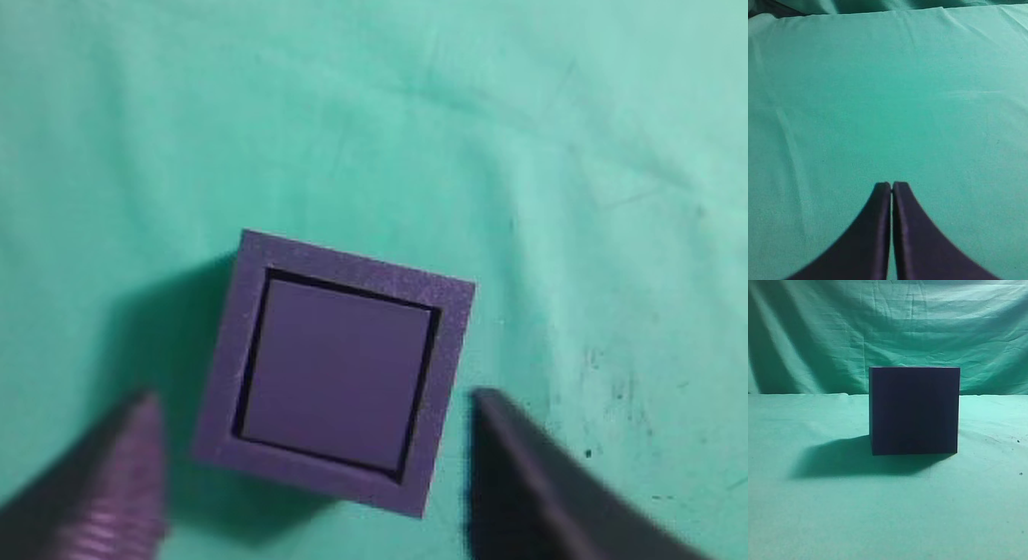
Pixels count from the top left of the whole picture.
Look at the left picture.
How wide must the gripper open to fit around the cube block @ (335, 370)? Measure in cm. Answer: 7.7
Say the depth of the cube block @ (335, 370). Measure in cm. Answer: 24.5
